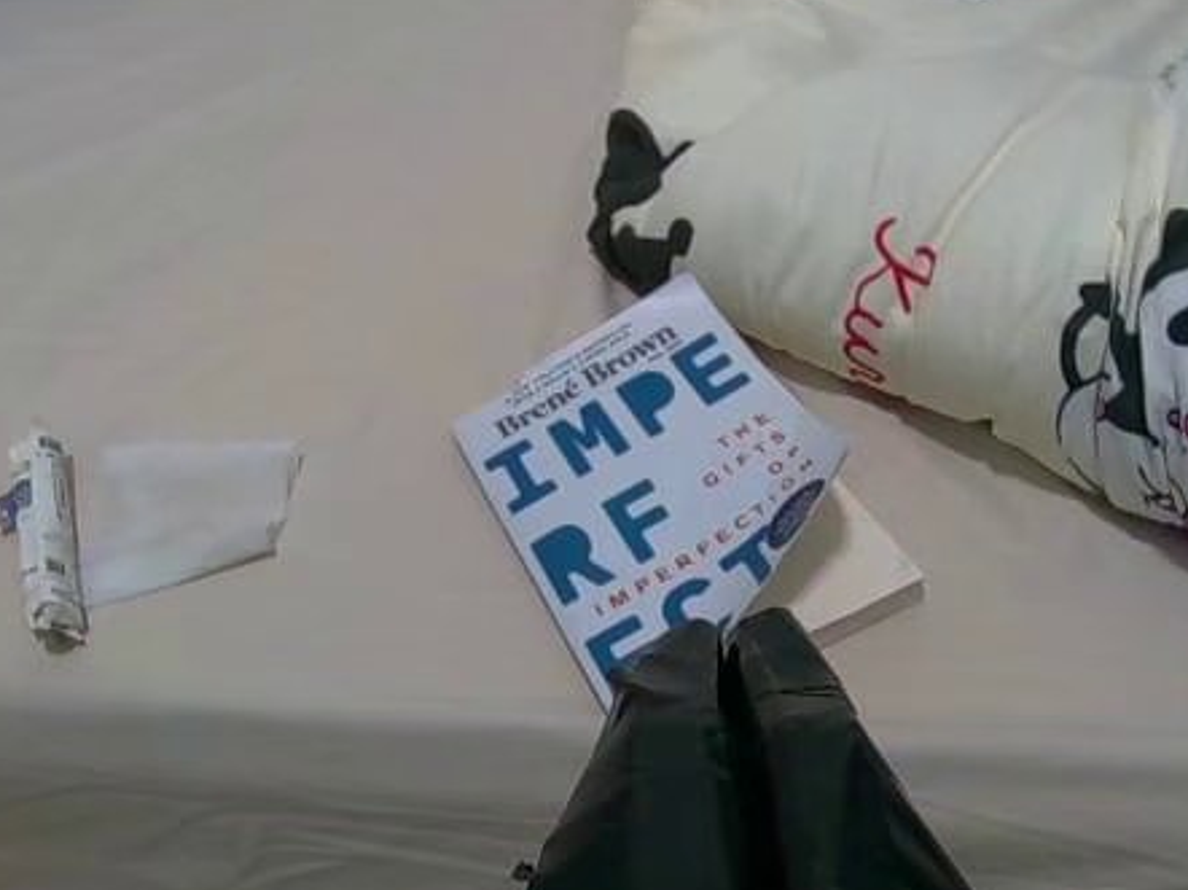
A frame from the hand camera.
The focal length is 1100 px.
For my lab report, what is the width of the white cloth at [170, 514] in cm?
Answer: 9.7 centimeters
